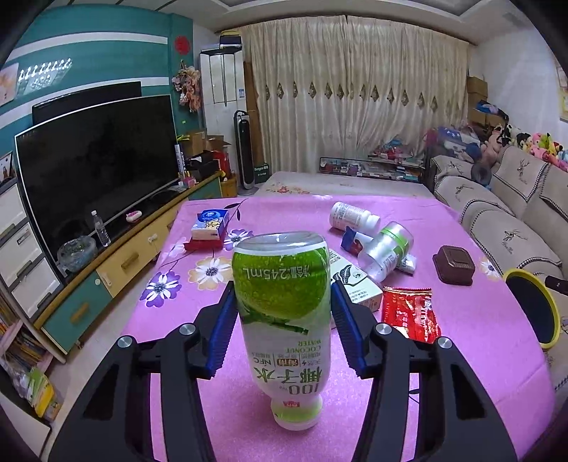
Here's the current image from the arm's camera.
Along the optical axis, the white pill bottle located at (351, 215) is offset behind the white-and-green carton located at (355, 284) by 11.5 centimetres.
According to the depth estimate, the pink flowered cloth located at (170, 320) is 23.2 centimetres from the camera.
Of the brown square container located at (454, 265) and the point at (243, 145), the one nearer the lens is the brown square container located at (454, 265).
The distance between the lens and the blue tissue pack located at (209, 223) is 37.1 centimetres.
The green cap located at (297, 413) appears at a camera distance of 11.2 centimetres.
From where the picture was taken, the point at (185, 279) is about 29.5 centimetres away.
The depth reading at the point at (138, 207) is 141.5 centimetres.
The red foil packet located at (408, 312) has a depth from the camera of 21.5 centimetres.
